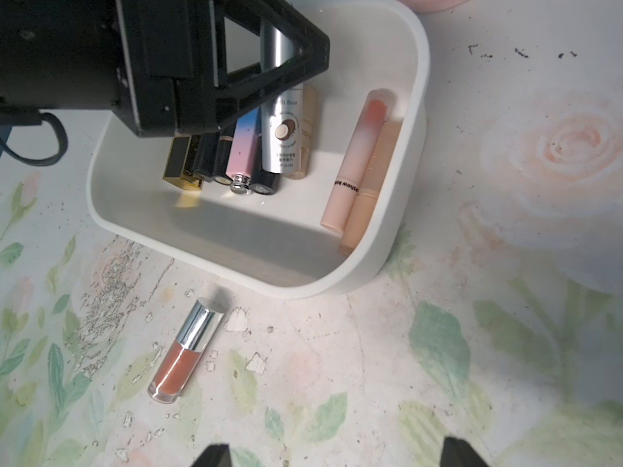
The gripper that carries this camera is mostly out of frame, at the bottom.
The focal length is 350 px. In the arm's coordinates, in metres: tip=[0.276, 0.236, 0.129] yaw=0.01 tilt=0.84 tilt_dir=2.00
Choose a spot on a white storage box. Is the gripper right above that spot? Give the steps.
White storage box: at (255, 239)
Spot straight below the gripper: (416, 411)
Error right in the picture ≈ -0.118 m
Error up in the picture ≈ 0.112 m
Picture right, in the arm's axes = (cos(yaw), sin(yaw)) = (cos(0.01), sin(0.01)) = (1.000, 0.010)
Picture up, in the arm's axes = (-sin(yaw), cos(yaw)) = (-0.010, 1.000)
Move = error right × picture right + error up × picture up = -0.118 × (1.000, 0.010) + 0.112 × (-0.010, 1.000) = (-0.119, 0.111) m
Target = tip + move = (0.276, 0.236) + (-0.119, 0.111) = (0.157, 0.347) m
Distance to move = √((-0.119)² + 0.111²) = 0.163 m
Lined up (within 0.02 m)? 0.163 ≥ 0.02, so no
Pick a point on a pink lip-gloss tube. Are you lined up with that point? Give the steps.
Pink lip-gloss tube: at (378, 104)
Spot straight below the gripper: (416, 411)
Error right in the picture ≈ -0.009 m
Error up in the picture ≈ 0.186 m
Picture right, in the arm's axes = (cos(yaw), sin(yaw)) = (cos(0.01), sin(0.01)) = (1.000, 0.010)
Picture up, in the arm's axes = (-sin(yaw), cos(yaw)) = (-0.010, 1.000)
Move = error right × picture right + error up × picture up = -0.009 × (1.000, 0.010) + 0.186 × (-0.010, 1.000) = (-0.011, 0.186) m
Target = tip + move = (0.276, 0.236) + (-0.011, 0.186) = (0.265, 0.422) m
Distance to move = √((-0.011)² + 0.186²) = 0.186 m
Lined up (within 0.02 m)? 0.186 ≥ 0.02, so no
